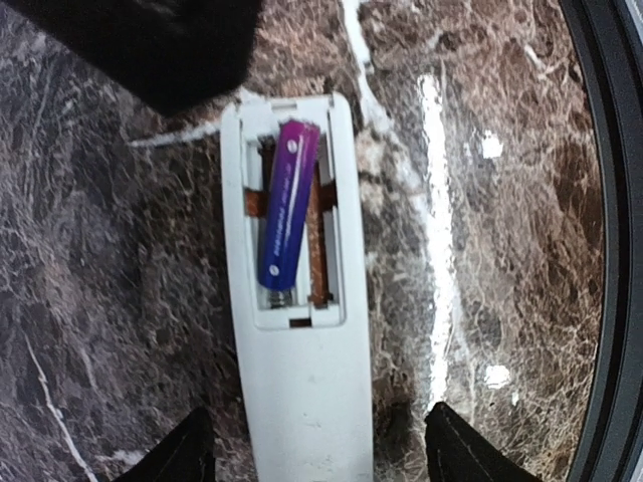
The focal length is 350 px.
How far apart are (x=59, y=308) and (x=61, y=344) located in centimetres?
1.5

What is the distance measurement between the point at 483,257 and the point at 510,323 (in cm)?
2.6

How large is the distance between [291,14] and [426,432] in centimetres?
13.9

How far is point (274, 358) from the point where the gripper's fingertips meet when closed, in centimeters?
2.7

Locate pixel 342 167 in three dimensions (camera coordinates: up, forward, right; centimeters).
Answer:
(1.9, 8.6, 0.7)

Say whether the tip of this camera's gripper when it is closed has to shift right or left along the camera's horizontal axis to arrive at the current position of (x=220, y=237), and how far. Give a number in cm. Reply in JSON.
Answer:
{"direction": "left", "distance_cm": 3.2}

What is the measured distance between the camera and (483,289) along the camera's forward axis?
0.105 m

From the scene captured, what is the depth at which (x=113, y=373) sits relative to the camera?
10.9 centimetres

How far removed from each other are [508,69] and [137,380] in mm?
180

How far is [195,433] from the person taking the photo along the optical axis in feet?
0.247

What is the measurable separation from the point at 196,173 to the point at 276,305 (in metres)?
0.052

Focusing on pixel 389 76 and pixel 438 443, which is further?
pixel 389 76

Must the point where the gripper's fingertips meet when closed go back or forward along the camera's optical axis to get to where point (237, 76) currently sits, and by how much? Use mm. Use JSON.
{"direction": "back", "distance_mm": 45}

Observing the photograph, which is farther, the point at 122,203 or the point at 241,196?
the point at 122,203

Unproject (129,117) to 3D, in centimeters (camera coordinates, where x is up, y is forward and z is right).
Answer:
(4.5, 10.8, -6.7)

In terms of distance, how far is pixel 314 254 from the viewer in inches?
3.62

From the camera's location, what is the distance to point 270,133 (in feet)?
0.289

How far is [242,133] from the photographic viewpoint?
87 millimetres

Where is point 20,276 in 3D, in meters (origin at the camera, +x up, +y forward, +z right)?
(-0.015, 0.110, -0.125)

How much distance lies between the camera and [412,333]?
0.106 meters

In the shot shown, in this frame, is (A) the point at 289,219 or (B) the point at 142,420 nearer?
(A) the point at 289,219

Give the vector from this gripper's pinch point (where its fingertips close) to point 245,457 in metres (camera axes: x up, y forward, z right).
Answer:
(-0.024, 0.015, -0.027)

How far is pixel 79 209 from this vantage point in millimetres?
109

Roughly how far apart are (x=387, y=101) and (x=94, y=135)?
0.352ft

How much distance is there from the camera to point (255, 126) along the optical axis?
3.45 inches
